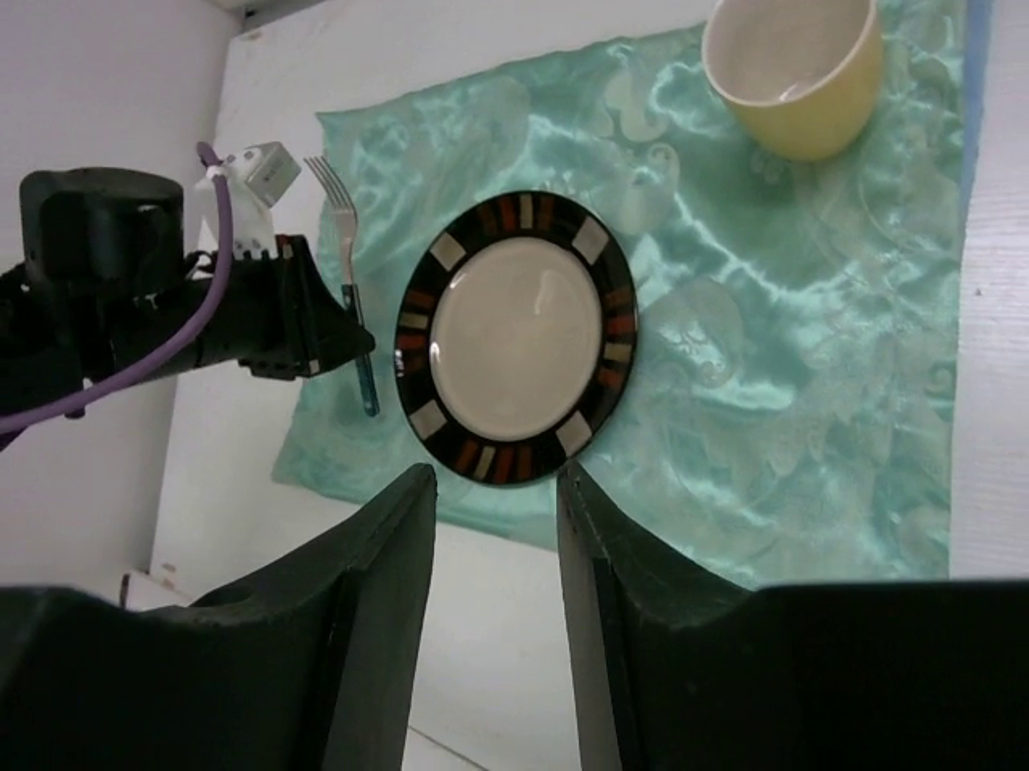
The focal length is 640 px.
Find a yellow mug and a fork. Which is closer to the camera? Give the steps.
Yellow mug: at (795, 65), depth ≈ 35.8 cm
Fork: at (341, 204), depth ≈ 63.3 cm
Depths: 35.8 < 63.3
Answer: yellow mug
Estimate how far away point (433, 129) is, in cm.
56.9
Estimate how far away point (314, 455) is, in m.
0.626
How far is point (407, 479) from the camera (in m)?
0.129
